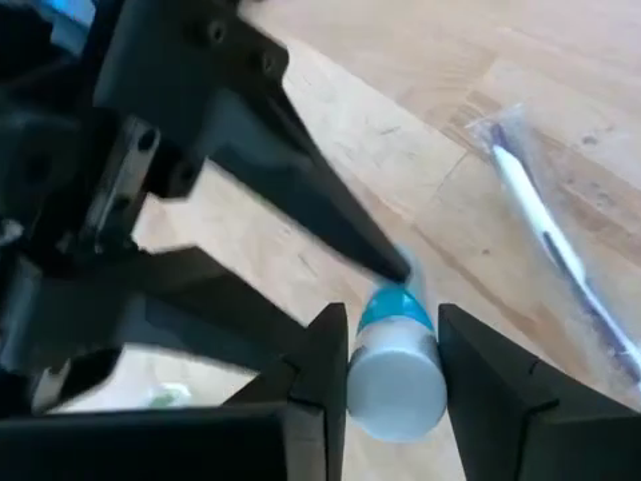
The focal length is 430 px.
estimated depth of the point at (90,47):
10.3 centimetres
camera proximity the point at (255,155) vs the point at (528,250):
the point at (255,155)
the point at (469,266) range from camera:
19.3 centimetres
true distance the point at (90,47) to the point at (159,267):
5.9 centimetres
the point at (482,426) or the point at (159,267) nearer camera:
the point at (482,426)
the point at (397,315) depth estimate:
10.4 centimetres
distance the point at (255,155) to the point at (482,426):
7.3 centimetres
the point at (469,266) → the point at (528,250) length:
2.7 centimetres
